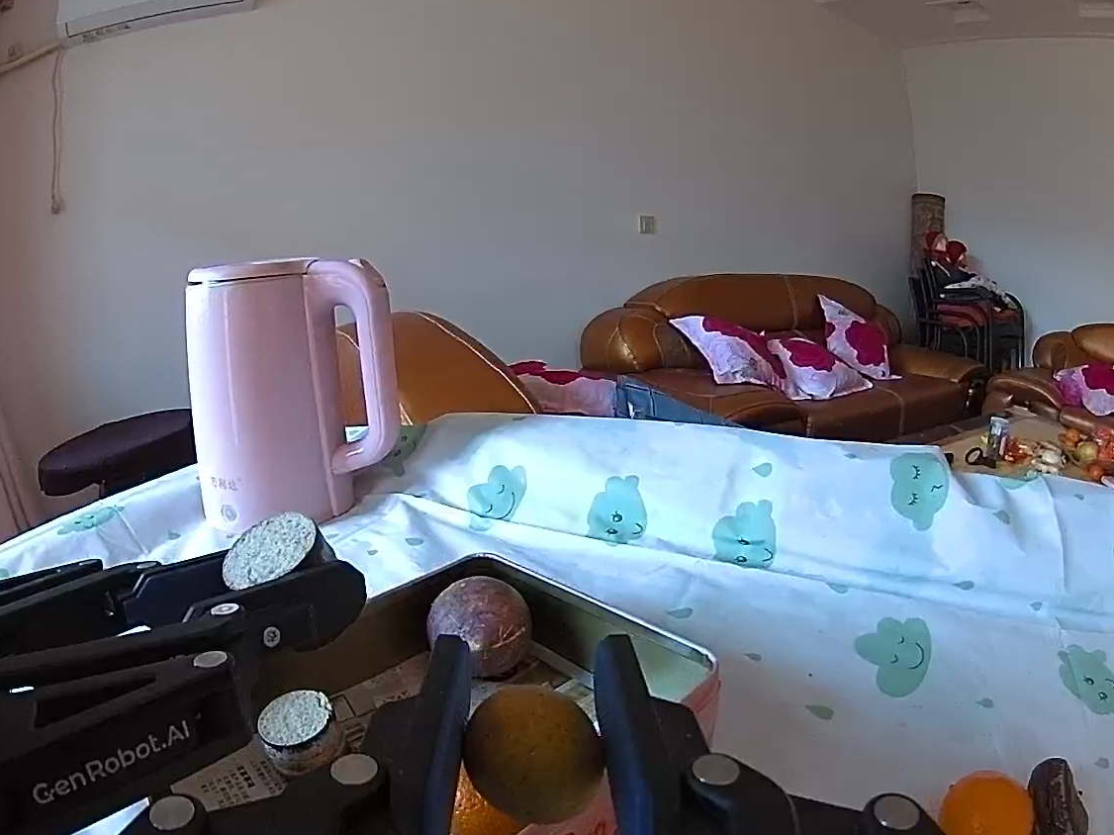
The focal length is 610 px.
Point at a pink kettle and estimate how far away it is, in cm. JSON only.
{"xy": [258, 321], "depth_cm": 41.6}
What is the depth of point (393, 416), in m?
0.461
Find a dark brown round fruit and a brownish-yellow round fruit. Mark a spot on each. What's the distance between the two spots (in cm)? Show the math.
Dark brown round fruit: at (483, 610), depth ≈ 27.0 cm
Brownish-yellow round fruit: at (532, 754), depth ≈ 9.7 cm
Offset across the image ≈ 2.2 cm
Depth offset = 27.0 - 9.7 = 17.3 cm
Distance = √(offset across the image² + depth offset²) = √(2.2² + 17.3²) = 17.4 cm
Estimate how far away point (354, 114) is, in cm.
194.4
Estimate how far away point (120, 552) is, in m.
0.422
